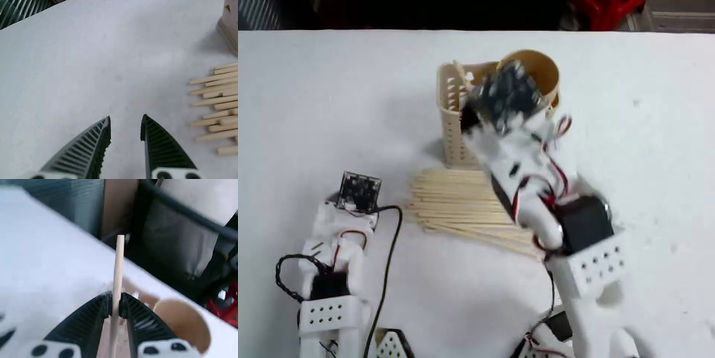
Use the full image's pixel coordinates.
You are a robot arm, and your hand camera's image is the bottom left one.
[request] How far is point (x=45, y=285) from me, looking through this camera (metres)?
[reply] 0.366 metres
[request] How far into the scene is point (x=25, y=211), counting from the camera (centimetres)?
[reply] 48.3 centimetres
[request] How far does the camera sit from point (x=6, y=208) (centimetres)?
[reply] 46.8 centimetres
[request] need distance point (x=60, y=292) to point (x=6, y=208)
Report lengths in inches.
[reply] 12.1 inches
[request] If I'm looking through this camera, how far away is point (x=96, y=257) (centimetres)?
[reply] 46.0 centimetres
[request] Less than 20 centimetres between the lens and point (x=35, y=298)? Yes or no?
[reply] no
